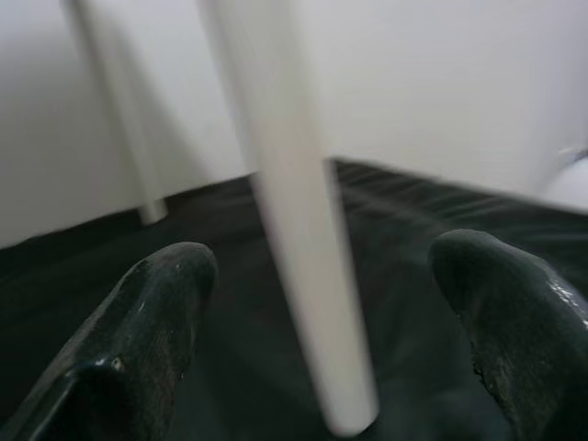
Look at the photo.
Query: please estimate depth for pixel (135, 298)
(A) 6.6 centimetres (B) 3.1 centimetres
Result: (A)
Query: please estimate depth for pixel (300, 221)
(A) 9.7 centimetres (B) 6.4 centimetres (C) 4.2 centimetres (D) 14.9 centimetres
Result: (D)
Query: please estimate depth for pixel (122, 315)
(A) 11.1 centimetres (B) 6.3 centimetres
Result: (B)
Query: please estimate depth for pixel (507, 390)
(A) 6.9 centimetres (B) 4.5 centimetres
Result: (A)
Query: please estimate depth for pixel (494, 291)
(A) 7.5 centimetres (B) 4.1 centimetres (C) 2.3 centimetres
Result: (A)
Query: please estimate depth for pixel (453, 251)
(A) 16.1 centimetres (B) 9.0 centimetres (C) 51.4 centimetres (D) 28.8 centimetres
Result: (B)
